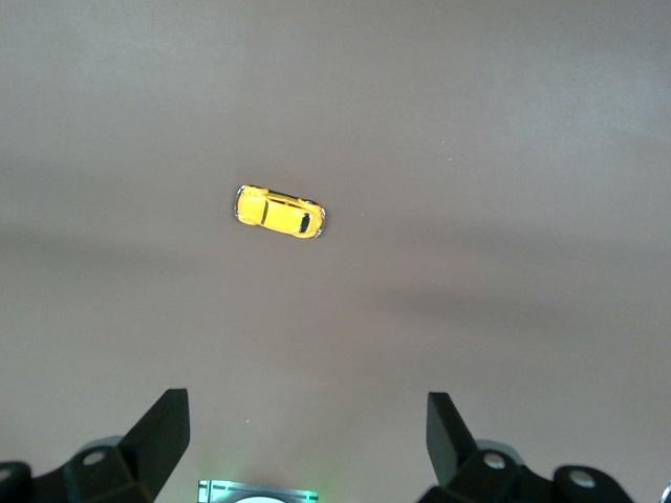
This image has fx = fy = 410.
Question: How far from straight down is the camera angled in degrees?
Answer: 17 deg

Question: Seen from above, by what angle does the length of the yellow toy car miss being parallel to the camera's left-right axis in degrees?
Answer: 15 deg

